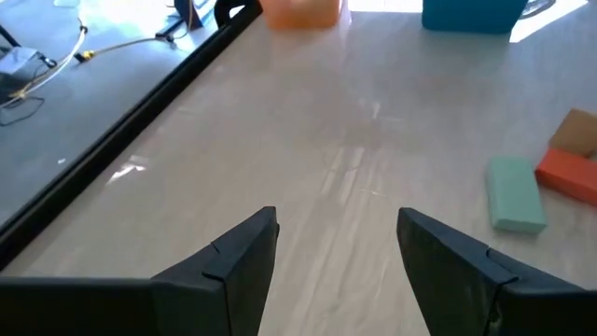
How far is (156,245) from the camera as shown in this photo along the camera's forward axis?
10.16 inches

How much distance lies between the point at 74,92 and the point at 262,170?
2640 millimetres

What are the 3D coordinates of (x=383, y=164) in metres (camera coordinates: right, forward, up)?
(0.075, 0.274, 0.006)

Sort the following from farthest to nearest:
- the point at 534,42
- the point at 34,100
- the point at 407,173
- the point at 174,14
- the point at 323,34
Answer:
1. the point at 174,14
2. the point at 34,100
3. the point at 323,34
4. the point at 534,42
5. the point at 407,173

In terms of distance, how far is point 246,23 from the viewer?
505 mm

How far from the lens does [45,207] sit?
296 millimetres

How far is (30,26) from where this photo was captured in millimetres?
3058

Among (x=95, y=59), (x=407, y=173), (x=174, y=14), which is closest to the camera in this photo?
(x=407, y=173)

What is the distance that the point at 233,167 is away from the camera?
30.2 cm

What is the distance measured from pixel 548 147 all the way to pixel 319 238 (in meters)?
0.212

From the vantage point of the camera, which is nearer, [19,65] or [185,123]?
[185,123]

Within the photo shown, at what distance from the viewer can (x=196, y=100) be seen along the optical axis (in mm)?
390

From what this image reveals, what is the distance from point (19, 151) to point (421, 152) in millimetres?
2486

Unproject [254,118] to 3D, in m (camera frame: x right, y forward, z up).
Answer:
(-0.054, 0.348, 0.061)

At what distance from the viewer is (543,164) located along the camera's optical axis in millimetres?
230

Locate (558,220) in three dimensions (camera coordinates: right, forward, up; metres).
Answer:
(0.186, 0.217, -0.036)

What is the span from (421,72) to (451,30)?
0.097m

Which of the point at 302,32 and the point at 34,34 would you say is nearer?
the point at 302,32

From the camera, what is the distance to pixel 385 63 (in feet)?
1.226

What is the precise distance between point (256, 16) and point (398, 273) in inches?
18.96

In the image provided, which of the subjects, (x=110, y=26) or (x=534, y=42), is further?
(x=110, y=26)

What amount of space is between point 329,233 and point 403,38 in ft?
0.996

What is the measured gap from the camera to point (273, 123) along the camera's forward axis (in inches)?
13.20
